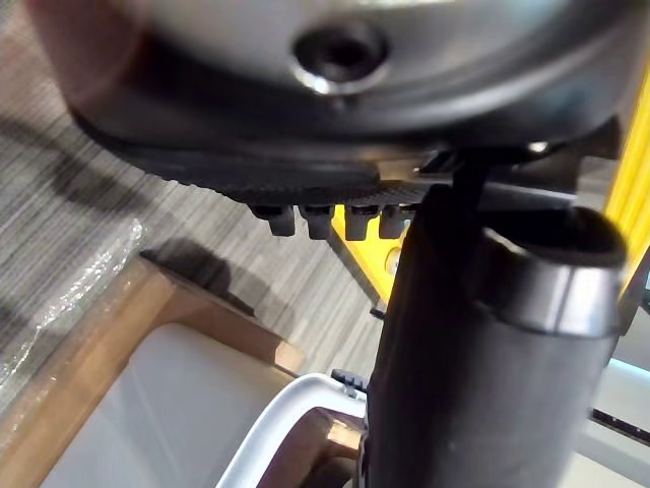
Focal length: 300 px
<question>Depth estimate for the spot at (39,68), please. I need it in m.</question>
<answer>Depth: 0.406 metres.</answer>
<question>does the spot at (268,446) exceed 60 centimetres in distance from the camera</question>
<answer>no</answer>
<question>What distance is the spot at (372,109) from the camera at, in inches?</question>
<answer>Roughly 1.7 inches from the viewpoint.</answer>
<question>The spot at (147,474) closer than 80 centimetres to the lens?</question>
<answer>yes</answer>
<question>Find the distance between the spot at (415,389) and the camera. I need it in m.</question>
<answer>Looks like 0.060 metres.</answer>
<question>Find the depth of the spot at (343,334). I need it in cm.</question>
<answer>The depth is 125.7 centimetres.</answer>
